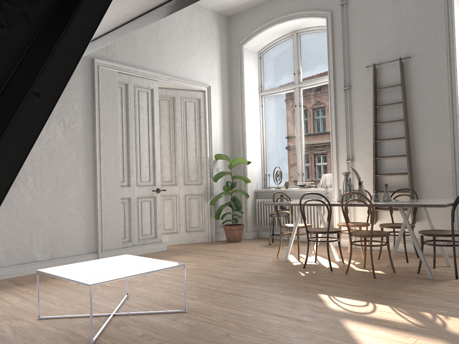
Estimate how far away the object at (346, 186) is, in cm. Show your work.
Edges: (346, 171), (346, 201)
Actual size ≈ 39.0 cm
Size in pixels = 201 - 171 = 30 px
Focal length ≈ 400 px
Distance = focal length × actual size / size in pixels = 400 × 39.0 / 30 = 520.0 cm
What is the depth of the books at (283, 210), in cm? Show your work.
Edges: (274, 210), (289, 210)
Actual size ≈ 27.0 cm
Size in pixels = 289 - 274 = 15 px
Distance = focal length × actual size / size in pixels = 400 × 27.0 / 15 = 720.0 cm
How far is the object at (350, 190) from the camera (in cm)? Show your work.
Edges: (349, 177), (350, 199)
Actual size ≈ 27.4 cm
Size in pixels = √((350 - 349)² + (199 - 177)²) = 22 px
Distance = focal length × actual size / size in pixels = 400 × 27.4 / 22 = 498.2 cm
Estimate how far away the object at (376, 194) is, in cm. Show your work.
Edges: (376, 180), (380, 199)
Actual size ≈ 23.5 cm
Size in pixels = √((380 - 376)² + (199 - 180)²) = 19 px
Distance = focal length × actual size / size in pixels = 400 × 23.5 / 19 = 494.7 cm
